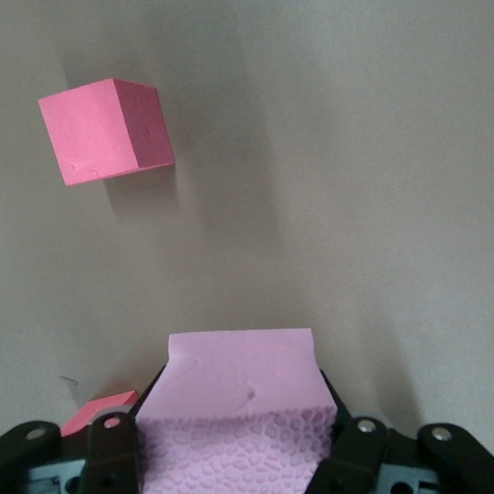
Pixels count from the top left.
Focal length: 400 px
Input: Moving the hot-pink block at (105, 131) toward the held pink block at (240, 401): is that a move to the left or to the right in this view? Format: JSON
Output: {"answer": "right"}
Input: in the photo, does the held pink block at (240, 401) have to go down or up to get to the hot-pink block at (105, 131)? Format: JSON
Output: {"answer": "up"}
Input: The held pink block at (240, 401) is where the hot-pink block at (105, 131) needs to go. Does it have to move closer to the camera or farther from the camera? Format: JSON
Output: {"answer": "closer"}
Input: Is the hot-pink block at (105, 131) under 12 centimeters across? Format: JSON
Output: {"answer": true}
